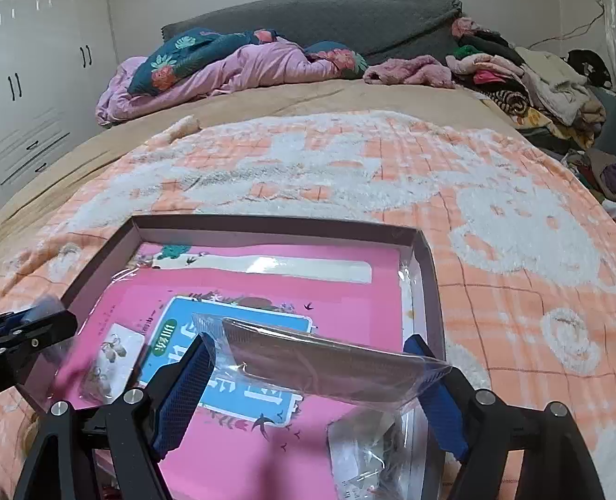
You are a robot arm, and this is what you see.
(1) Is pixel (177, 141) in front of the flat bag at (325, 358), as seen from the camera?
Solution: no
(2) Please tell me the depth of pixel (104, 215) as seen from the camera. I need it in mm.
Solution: That's 377 mm.
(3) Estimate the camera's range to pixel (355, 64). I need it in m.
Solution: Maybe 1.176 m.
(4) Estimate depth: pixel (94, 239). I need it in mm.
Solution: Close to 301 mm.
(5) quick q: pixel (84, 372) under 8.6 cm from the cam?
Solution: no
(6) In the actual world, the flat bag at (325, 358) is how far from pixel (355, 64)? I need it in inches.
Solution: Just about 57.6 in.
